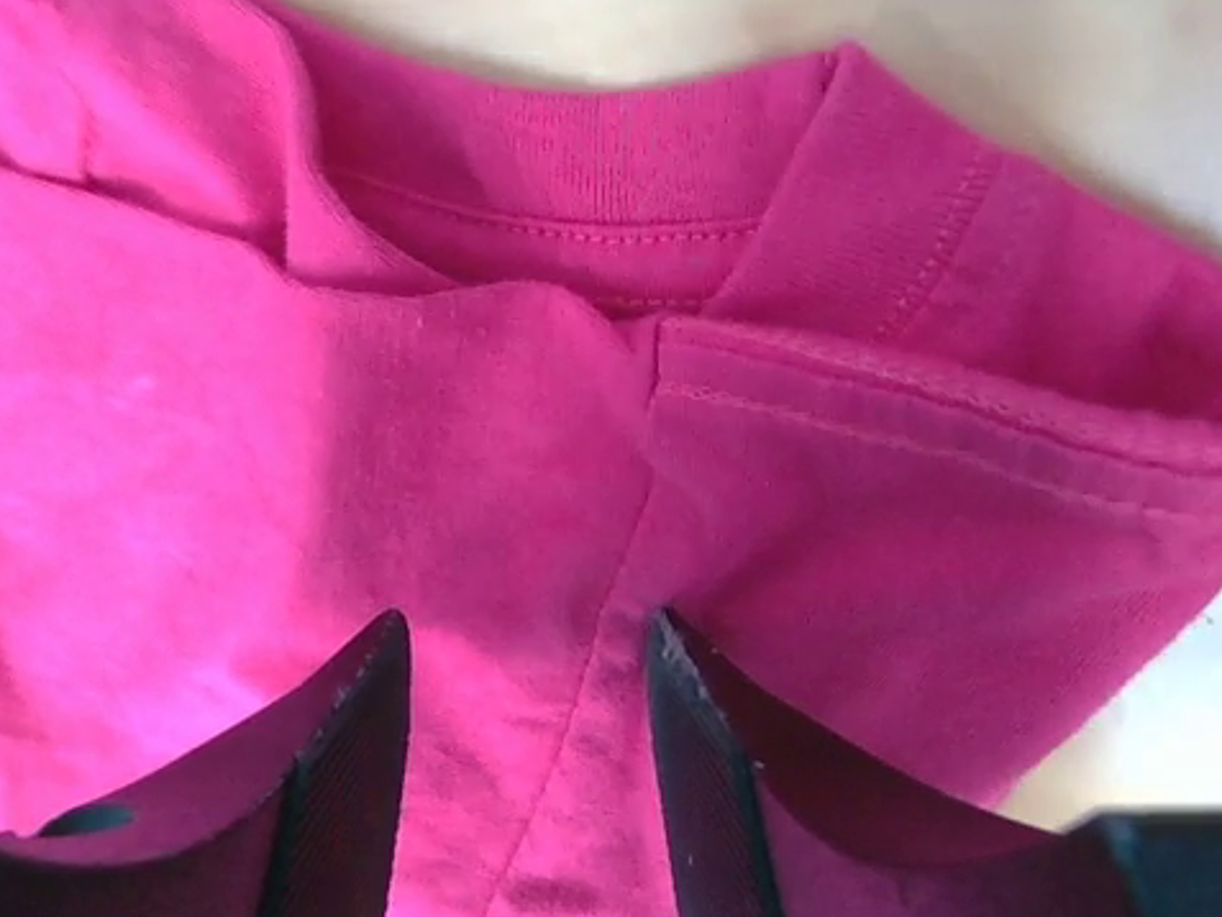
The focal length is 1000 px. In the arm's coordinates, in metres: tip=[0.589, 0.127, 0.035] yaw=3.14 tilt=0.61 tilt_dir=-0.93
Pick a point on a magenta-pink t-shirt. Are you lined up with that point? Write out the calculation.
Magenta-pink t-shirt: at (208, 329)
Spot straight below the gripper: (529, 633)
Gap right in the picture ≈ -0.054 m
Gap up in the picture ≈ 0.042 m
Picture right, in the arm's axes = (cos(yaw), sin(yaw)) = (cos(3.14), sin(3.14)) = (-1.000, 0.002)
Picture up, in the arm's axes = (-sin(yaw), cos(yaw)) = (-0.002, -1.000)
Move = gap right × picture right + gap up × picture up = -0.054 × (-1.000, 0.002) + 0.042 × (-0.002, -1.000) = (0.054, -0.042) m
Goal = tip + move = (0.589, 0.127) + (0.054, -0.042) = (0.643, 0.085) m
Length of the move = √(0.054² + (-0.042)²) = 0.068 m
Lined up (within 0.02 m)? 0.068 ≥ 0.02, so no
